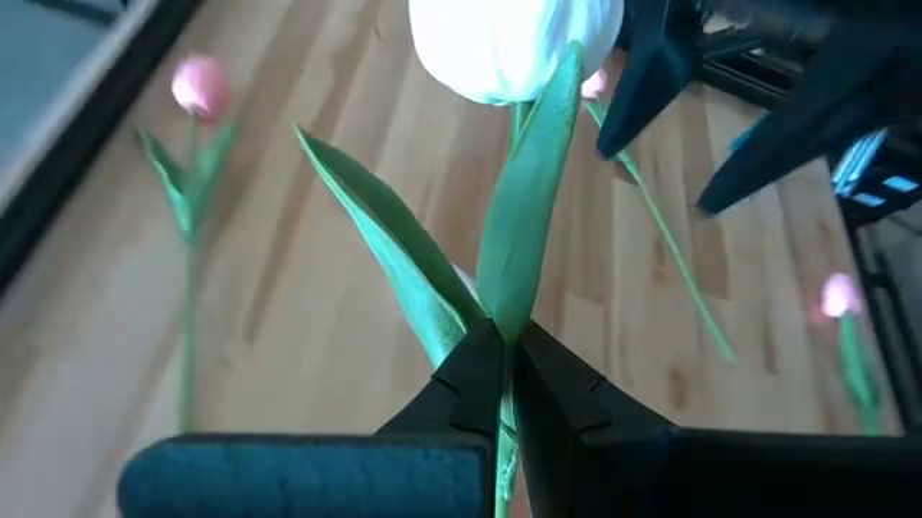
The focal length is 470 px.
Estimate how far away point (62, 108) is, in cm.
31.8
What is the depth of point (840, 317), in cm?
46.8
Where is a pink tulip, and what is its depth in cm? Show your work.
Pixel: (199, 78)
Edges: (188, 112), (217, 62)
Apparent size = √((217 - 188)² + (112 - 62)²) = 58 px
Actual size ≈ 4.5 cm
Distance = focal length × actual size / apparent size = 470 × 4.5 / 58 = 36.5 cm
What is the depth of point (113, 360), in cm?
27.7
